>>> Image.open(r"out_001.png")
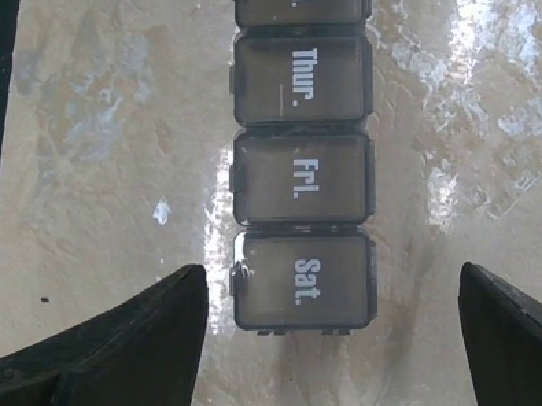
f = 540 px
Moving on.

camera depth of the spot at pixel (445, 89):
20.8cm
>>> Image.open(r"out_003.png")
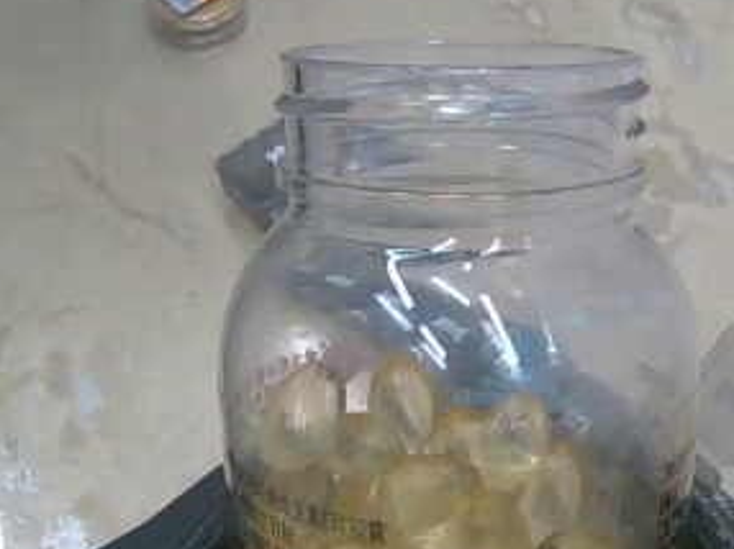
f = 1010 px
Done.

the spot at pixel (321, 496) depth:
9.1cm
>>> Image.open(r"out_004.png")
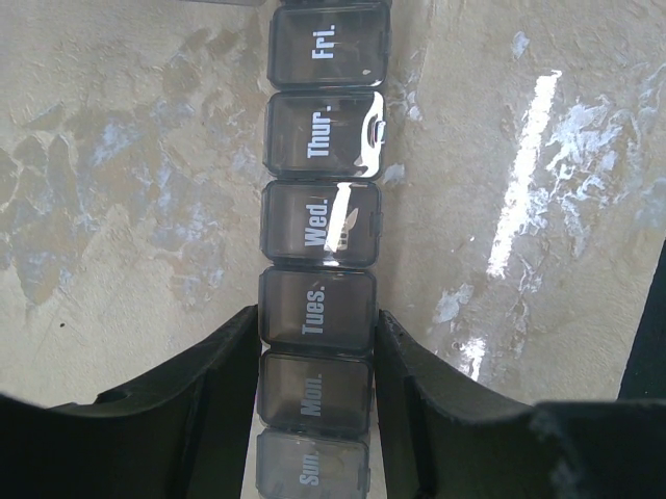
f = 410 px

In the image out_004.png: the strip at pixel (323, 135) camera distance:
12.7cm
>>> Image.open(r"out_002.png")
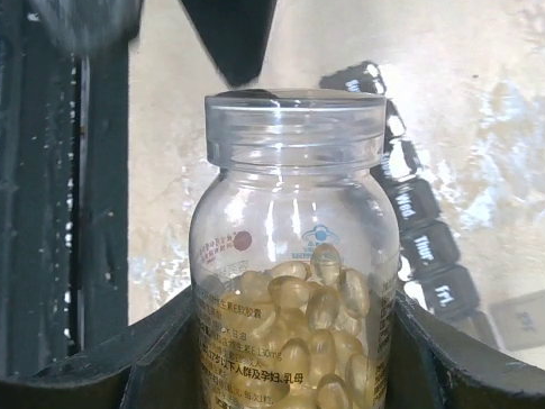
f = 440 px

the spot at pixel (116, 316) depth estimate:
30.2cm
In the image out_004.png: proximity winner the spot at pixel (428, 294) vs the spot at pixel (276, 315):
The spot at pixel (276, 315)
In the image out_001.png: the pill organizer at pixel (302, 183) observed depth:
15.0cm
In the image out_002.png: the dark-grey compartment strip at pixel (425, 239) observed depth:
25.8cm
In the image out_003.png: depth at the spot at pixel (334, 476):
9.1cm
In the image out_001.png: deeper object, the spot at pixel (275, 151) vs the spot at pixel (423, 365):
The spot at pixel (423, 365)
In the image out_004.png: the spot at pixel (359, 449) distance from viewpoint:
13.6cm
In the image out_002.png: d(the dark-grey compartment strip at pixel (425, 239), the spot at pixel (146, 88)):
22.7cm
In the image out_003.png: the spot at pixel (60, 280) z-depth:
36.3cm
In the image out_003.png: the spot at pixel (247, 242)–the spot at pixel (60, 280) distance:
6.6cm
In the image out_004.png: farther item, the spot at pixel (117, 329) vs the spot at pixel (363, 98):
The spot at pixel (117, 329)
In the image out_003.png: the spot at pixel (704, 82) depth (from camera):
41.1cm
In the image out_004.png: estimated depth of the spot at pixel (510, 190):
16.2cm
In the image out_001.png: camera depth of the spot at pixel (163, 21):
22.8cm
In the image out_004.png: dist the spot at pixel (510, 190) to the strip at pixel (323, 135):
8.2cm
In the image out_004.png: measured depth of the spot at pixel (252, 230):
18.0cm
